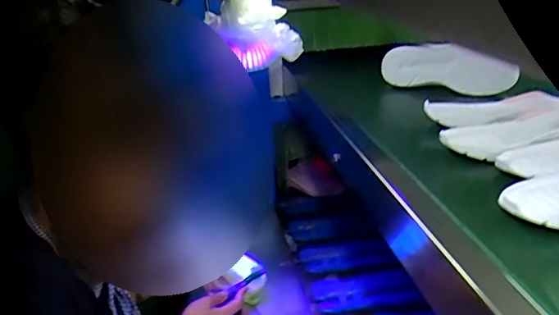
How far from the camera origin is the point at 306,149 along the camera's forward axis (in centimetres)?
114.2

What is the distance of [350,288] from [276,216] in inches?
11.99

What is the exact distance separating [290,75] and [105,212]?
0.533m

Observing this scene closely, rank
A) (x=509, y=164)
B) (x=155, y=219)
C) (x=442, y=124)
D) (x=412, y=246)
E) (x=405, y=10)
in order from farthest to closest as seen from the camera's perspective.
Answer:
(x=155, y=219)
(x=405, y=10)
(x=412, y=246)
(x=442, y=124)
(x=509, y=164)

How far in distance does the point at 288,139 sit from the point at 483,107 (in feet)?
1.528

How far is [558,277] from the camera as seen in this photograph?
0.442 metres

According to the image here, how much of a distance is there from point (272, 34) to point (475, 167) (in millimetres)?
297

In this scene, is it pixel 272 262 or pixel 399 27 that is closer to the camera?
pixel 399 27

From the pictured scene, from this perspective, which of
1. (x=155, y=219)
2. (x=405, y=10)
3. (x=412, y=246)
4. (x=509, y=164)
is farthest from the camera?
(x=155, y=219)

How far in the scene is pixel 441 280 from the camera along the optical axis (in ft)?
2.900

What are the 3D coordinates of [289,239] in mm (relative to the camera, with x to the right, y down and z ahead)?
(25, 202, 1225)

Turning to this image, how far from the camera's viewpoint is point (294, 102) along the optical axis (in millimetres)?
1018

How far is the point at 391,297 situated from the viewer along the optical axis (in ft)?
3.269

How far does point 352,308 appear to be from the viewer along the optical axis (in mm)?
989

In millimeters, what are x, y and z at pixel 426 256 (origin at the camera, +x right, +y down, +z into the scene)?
(272, 182, 915)

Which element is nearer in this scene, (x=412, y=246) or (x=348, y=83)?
(x=412, y=246)

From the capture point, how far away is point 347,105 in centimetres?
109.7

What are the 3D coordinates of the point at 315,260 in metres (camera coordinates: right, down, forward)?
(0.079, 0.229, 1.102)

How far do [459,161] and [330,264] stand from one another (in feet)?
1.702

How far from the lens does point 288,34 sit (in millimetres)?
610

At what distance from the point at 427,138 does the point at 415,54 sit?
0.152m

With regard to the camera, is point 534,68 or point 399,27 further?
point 399,27

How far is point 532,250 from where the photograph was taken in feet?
1.549
